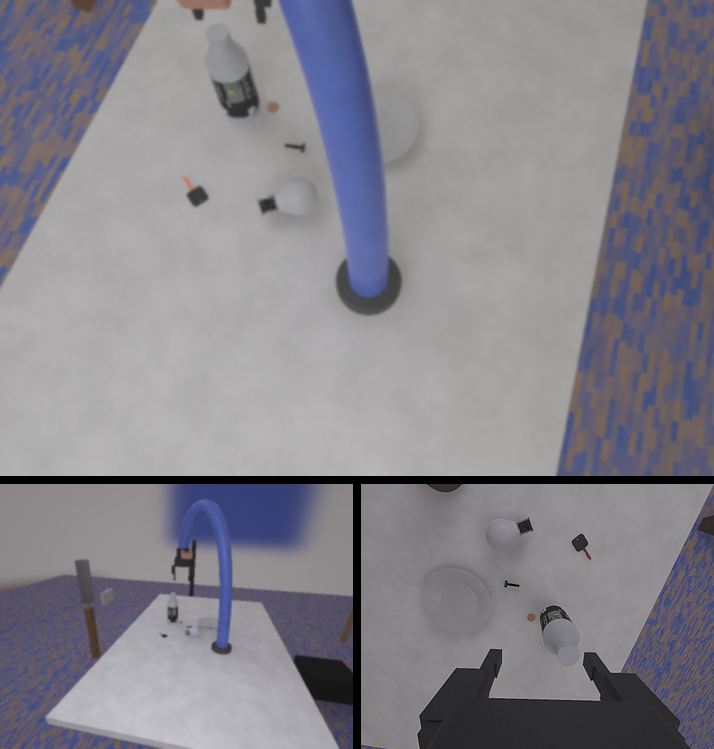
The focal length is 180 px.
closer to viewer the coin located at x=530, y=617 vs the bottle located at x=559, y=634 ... bottle
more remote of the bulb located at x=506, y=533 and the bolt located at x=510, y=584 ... bolt
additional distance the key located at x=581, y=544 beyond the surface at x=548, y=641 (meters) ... 0.086
